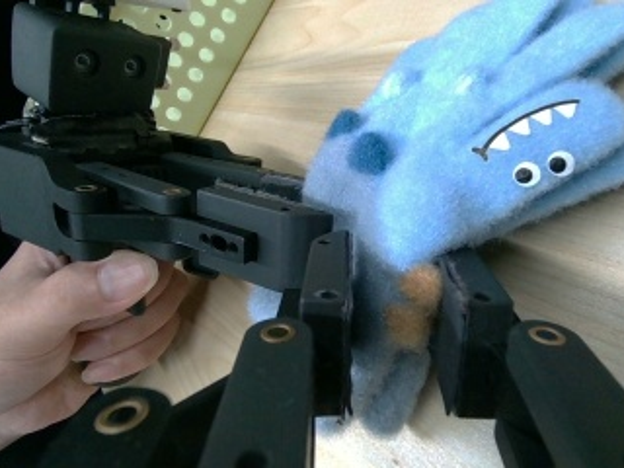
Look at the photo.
the glove near (476, 125) distance from lens:
3 inches
farther object (the point at (533, 270) | the point at (621, 127)):
the point at (533, 270)
depth at the point at (51, 190):
5 inches
deeper of the point at (266, 392) and the point at (613, 155):
the point at (613, 155)
viewer distance to the point at (607, 170):
3 inches
